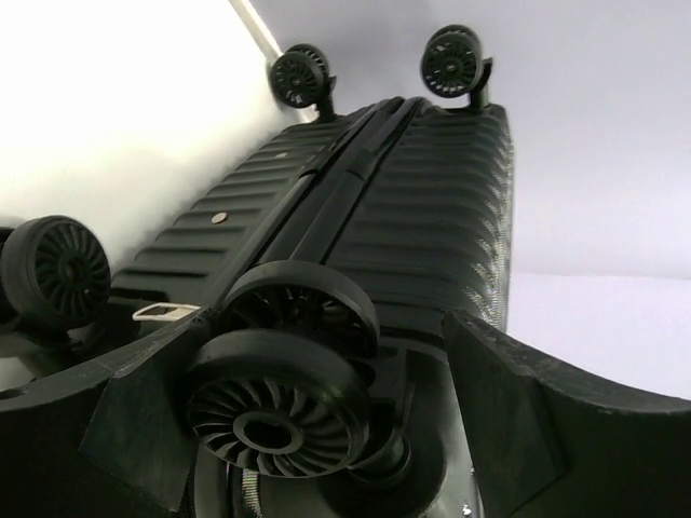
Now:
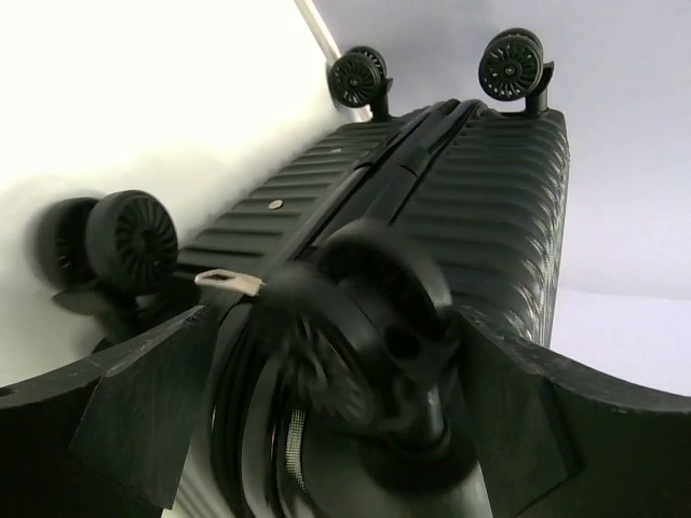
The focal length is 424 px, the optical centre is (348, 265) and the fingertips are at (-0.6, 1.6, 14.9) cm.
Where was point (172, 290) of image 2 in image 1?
[109, 318]
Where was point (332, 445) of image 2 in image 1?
[289, 482]
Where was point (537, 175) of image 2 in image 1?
[482, 174]
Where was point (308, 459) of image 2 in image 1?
[266, 495]
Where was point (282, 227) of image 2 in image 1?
[226, 243]
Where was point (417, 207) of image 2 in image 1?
[366, 213]
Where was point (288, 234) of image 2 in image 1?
[233, 251]
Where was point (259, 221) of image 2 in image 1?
[202, 237]
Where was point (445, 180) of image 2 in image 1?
[393, 183]
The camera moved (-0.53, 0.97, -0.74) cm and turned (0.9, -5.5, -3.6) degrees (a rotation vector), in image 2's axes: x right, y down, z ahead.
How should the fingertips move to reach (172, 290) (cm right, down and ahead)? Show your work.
In image 1: (109, 318)
Lens distortion: small
Without the rotation = (109, 318) rotated by (-0.9, 5.5, 3.6) degrees = (157, 309)
Parallax in y = 309 - 290 = 19 px
Pixels from centre = 309 - 265 = 44 px
Depth = (focal length × move down - pixels from centre × move ahead) / parallax = (424 × 0.97 - 44 × (-0.74)) / 19 = (411.28 - (-32.56)) / 19 = 443.84 / 19 = 23.4 cm
Right of the camera = (x - centre x) × depth / focal length = (172 - 348) × 23.4 / 424 = -9.7 cm
Down from the camera = (y - centre y) × depth / focal length = (290 - 265) × 23.4 / 424 = 1.4 cm
From the fingertips = (right, down, depth) - fingertips = (-9.7, 1.4, 23.4) - (-0.6, 1.6, 14.9) = (-9.1, -0.2, 8.5) cm
Would the fingertips close on that exact spot? no
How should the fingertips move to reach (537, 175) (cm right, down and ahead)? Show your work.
In image 1: (482, 174)
Lens distortion: small
Without the rotation = (482, 174) rotated by (-0.9, 5.5, 3.6) degrees = (533, 188)
Parallax in y = 188 - 175 = 13 px
Pixels from centre = 188 - 265 = -77 px
Depth = (focal length × move down - pixels from centre × move ahead) / parallax = (424 × 0.97 - (-77) × (-0.74)) / 13 = (411.28 - 56.98) / 13 = 354.3 / 13 = 27.3 cm
Right of the camera = (x - centre x) × depth / focal length = (537 - 348) × 27.3 / 424 = 12.2 cm
Down from the camera = (y - centre y) × depth / focal length = (175 - 265) × 27.3 / 424 = -5.8 cm
From the fingertips = (right, down, depth) - fingertips = (12.2, -5.8, 27.3) - (-0.6, 1.6, 14.9) = (12.8, -7.4, 12.4) cm
Would the fingertips close on that exact spot? no
